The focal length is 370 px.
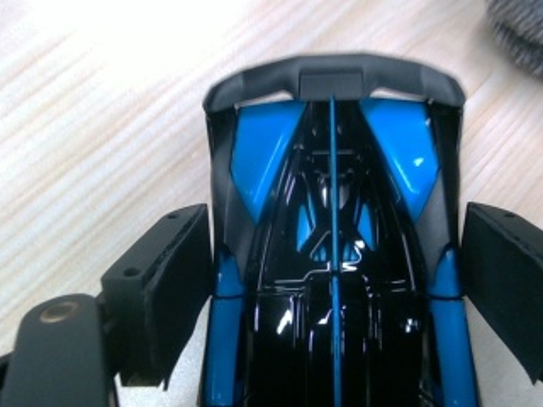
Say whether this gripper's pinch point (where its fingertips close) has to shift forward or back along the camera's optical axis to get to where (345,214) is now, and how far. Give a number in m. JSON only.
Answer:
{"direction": "back", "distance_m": 0.032}

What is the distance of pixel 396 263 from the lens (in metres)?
0.08

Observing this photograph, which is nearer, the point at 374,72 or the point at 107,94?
the point at 374,72

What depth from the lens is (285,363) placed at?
2.96 inches

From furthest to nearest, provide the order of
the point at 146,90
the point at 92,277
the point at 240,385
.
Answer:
1. the point at 146,90
2. the point at 92,277
3. the point at 240,385

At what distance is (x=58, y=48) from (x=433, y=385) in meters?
0.18

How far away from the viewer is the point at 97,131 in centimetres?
14.4

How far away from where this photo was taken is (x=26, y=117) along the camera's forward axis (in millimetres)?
150

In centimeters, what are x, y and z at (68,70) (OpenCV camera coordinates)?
(-8.2, -5.4, 15.6)

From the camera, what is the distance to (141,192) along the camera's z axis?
133 mm

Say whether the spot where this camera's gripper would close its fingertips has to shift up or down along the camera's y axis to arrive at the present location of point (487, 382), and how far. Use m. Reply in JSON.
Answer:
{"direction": "down", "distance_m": 0.043}

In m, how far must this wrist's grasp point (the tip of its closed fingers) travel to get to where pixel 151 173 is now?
0.07

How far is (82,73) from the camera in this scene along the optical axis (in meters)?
0.15

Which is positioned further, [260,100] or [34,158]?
[34,158]

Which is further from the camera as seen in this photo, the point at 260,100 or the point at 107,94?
the point at 107,94

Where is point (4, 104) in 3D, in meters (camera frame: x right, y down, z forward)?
(-0.105, -0.039, 0.154)

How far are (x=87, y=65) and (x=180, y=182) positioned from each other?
69 mm

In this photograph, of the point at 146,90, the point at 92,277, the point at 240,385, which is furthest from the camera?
the point at 146,90

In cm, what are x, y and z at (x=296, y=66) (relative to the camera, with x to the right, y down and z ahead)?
(0.6, -3.3, 8.8)

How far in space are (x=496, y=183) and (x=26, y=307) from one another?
0.522ft

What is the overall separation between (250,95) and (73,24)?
0.391 ft

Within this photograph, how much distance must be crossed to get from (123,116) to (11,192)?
0.157ft

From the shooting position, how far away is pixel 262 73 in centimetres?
9.0

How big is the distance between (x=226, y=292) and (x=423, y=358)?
4.4 centimetres

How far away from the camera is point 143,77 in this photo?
0.15 m

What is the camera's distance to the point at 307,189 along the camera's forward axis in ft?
0.27

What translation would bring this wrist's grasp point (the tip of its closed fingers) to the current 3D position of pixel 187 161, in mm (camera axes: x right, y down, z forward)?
(-48, -22, 22)
